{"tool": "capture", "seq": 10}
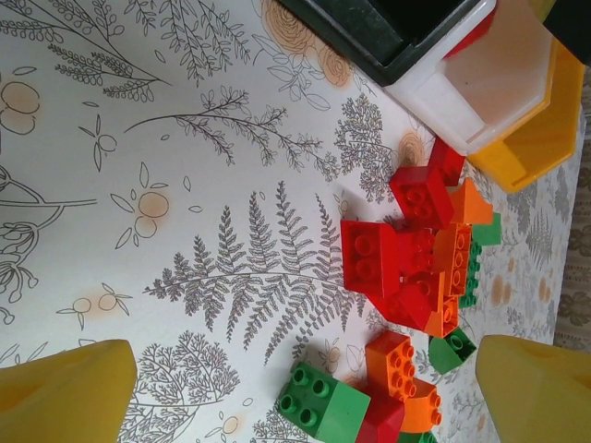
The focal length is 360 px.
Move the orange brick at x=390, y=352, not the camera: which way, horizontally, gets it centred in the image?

left

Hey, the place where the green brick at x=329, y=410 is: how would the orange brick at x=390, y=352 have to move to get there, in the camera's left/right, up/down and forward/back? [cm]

left by 4.9, then down by 0.8, then back by 6.3

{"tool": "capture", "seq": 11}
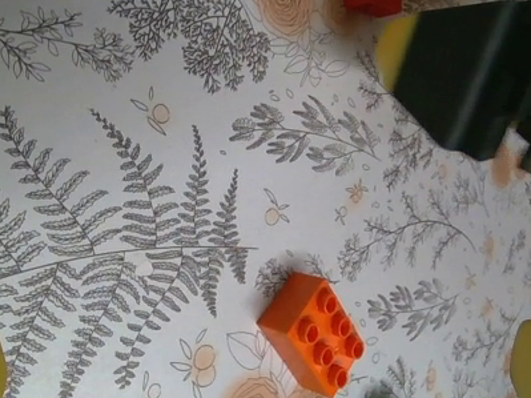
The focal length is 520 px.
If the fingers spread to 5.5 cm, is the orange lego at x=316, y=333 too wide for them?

No.

